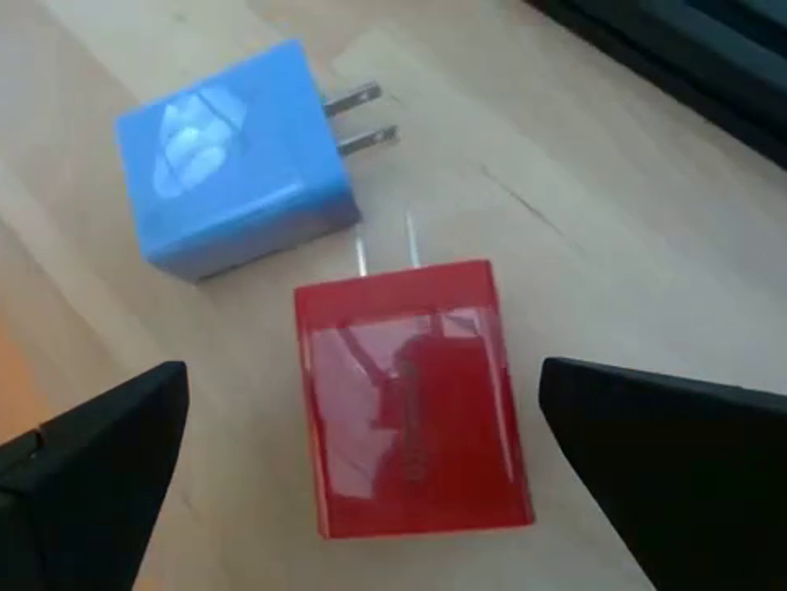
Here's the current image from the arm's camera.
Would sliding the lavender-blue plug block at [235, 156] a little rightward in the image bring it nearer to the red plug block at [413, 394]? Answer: yes
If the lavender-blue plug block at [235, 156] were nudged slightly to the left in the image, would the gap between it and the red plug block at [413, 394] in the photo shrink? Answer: no
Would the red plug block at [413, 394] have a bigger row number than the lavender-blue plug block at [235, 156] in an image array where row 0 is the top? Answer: yes
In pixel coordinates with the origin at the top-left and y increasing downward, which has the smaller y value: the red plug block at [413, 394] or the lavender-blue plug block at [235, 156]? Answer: the lavender-blue plug block
